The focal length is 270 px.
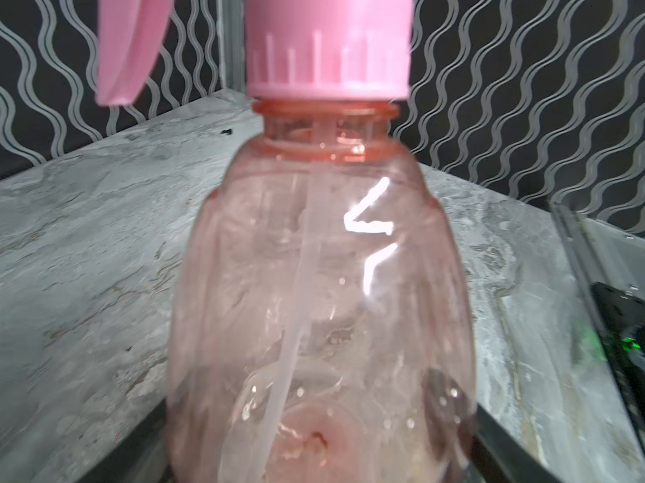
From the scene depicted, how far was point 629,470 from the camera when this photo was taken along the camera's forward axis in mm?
244

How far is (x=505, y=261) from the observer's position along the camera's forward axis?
39.2 centimetres

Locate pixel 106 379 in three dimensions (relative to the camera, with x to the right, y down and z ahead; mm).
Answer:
(-160, 96, 208)

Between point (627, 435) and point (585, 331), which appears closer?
point (627, 435)

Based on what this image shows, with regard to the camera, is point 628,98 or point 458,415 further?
point 628,98

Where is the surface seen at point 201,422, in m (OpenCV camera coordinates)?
(-0.037, 0.052, 0.087)

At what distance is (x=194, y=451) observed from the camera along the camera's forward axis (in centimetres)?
8.4

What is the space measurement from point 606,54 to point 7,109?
0.783 metres

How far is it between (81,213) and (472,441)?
0.382m

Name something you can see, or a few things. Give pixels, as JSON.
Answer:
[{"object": "bottle", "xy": [318, 293]}, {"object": "spray nozzle", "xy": [326, 48]}]

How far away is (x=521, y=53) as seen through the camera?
0.418 meters

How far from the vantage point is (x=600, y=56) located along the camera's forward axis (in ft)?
1.266

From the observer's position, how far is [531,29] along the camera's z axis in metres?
0.397

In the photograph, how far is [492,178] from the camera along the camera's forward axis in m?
0.552

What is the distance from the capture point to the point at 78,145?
1.261 feet

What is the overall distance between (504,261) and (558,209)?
0.798ft

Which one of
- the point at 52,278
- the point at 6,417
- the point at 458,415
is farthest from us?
the point at 52,278

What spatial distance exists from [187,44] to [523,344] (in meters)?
0.676
